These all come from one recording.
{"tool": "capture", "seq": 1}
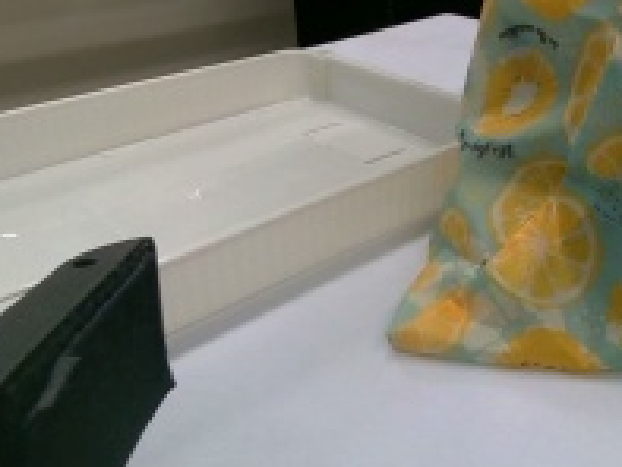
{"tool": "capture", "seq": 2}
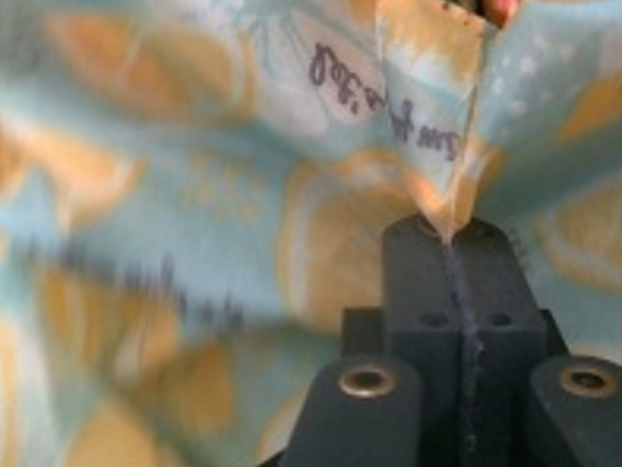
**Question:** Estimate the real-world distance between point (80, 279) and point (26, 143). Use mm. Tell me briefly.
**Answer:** About 25 mm.

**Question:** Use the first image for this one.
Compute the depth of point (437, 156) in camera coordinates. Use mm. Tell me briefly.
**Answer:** Its depth is about 341 mm.

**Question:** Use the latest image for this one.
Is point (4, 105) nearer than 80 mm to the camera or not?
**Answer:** no

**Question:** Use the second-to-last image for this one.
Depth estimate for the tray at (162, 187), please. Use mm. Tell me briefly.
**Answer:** The camera is 402 mm from the tray at (162, 187).

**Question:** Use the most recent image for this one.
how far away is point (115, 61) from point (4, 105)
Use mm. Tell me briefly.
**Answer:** Best guess: 23 mm.

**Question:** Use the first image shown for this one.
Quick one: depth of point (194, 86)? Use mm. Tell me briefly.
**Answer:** I'd estimate 475 mm.

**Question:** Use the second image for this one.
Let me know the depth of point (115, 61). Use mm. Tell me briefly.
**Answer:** About 114 mm.

